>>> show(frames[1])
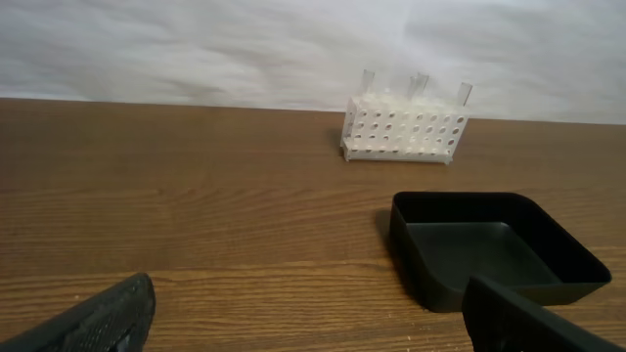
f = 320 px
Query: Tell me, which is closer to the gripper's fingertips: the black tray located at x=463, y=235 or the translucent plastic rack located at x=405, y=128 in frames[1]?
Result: the black tray
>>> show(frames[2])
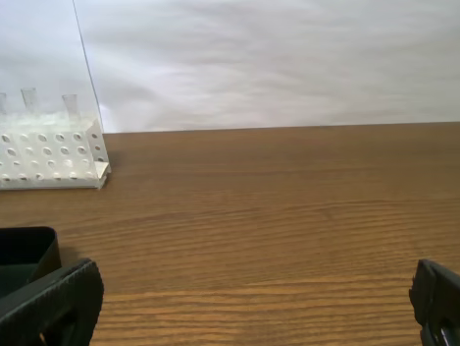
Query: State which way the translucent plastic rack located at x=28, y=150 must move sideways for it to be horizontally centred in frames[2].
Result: right
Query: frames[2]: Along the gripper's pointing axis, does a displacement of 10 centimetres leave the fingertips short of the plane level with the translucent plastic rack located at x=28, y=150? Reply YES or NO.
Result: YES
